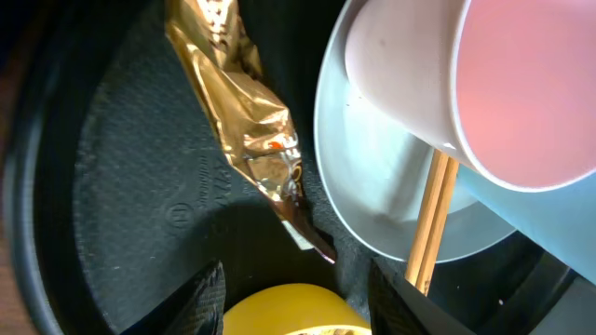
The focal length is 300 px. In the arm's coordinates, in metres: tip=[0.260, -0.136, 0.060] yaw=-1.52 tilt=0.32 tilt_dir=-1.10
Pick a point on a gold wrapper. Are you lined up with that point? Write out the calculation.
Gold wrapper: pixel (247, 113)
Going straight down, the gripper lands at: (258, 191)
Error right in the image ≈ -0.007 m
Error up in the image ≈ 0.044 m
Image right, in the arm's axes = (cos(yaw), sin(yaw)) = (cos(-1.52), sin(-1.52)) = (0.051, -0.999)
Image up, in the arm's axes = (-sin(yaw), cos(yaw)) = (0.999, 0.051)
Move = error right × image right + error up × image up = -0.007 × (0.051, -0.999) + 0.044 × (0.999, 0.051) = (0.044, 0.009) m
Target = tip + move = (0.260, -0.136) + (0.044, 0.009) = (0.304, -0.127) m
Length of the move = √(0.044² + 0.009²) = 0.045 m
Lined up (within 0.02 m)? 0.045 ≥ 0.02, so no
